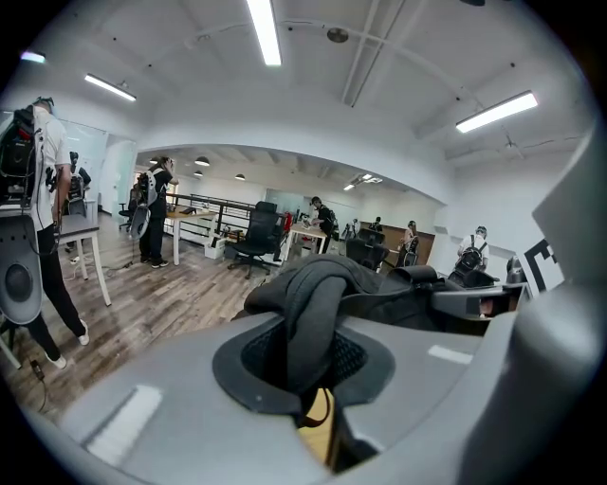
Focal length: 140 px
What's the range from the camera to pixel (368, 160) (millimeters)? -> 2334
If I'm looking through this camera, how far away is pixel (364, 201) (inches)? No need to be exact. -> 201
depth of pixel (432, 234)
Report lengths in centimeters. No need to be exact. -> 307
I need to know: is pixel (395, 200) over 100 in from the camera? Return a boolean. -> true
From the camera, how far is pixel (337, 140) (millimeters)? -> 2290
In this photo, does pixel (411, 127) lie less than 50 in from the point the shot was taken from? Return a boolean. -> false
